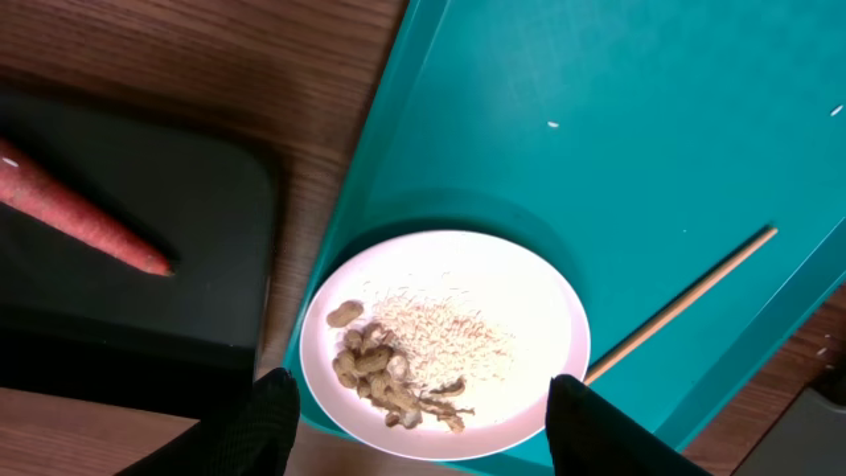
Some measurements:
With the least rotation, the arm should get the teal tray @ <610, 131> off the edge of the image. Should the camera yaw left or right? left
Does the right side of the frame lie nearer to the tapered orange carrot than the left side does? no
